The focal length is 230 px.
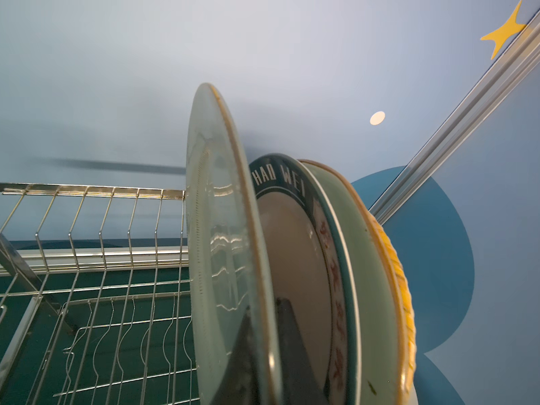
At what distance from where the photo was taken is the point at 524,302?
0.383m

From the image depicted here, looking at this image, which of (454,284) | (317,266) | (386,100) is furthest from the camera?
(454,284)

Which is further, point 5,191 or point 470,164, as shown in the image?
point 470,164

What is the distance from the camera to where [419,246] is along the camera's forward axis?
1.726 feet

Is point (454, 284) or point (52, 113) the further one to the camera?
point (454, 284)

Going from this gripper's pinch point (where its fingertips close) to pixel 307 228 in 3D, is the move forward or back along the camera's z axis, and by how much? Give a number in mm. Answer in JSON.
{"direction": "forward", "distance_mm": 37}

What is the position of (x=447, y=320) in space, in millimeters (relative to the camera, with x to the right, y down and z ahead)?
(346, 214, 482)

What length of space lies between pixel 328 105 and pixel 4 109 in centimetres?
42.1

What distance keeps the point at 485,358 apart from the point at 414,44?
500 mm

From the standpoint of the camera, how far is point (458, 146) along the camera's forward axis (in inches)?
17.48

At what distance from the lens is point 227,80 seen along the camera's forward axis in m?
0.283

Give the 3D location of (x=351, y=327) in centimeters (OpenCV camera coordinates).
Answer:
(3.3, 4.8, 10.0)

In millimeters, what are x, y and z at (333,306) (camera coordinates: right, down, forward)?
(30, 45, 112)

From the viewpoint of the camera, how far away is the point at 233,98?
11.88 inches

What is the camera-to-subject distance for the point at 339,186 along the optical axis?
0.128 m

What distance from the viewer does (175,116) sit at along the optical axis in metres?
0.301

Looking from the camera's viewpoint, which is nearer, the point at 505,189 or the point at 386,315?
the point at 386,315

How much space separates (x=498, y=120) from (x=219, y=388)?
542 mm

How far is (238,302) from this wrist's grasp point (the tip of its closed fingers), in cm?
3.9

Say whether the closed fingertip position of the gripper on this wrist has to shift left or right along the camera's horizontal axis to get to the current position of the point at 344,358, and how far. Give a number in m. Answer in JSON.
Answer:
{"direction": "right", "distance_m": 0.036}

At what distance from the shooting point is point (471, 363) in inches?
17.73

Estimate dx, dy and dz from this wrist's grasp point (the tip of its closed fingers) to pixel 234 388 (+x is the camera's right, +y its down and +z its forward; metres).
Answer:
(-0.003, 0.000, -0.038)

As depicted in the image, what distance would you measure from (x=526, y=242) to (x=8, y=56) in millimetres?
712

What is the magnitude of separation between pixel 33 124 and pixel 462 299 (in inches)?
28.81

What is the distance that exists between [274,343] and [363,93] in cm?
37.4

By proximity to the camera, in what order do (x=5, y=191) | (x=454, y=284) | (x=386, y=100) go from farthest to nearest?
(x=454, y=284) > (x=386, y=100) > (x=5, y=191)

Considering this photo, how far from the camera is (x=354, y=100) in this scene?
13.93 inches
